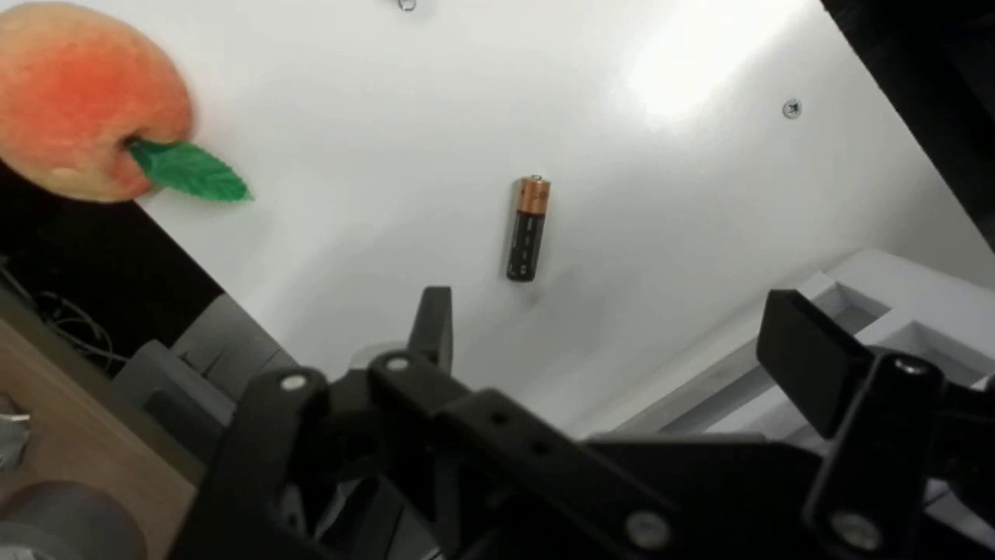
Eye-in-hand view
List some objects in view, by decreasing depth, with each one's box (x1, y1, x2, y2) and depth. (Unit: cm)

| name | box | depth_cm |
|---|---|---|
| gray cylindrical object | [0, 481, 147, 560] | 39.3 |
| black and copper battery | [507, 175, 550, 282] | 25.6 |
| artificial peach | [0, 2, 192, 201] | 20.2 |

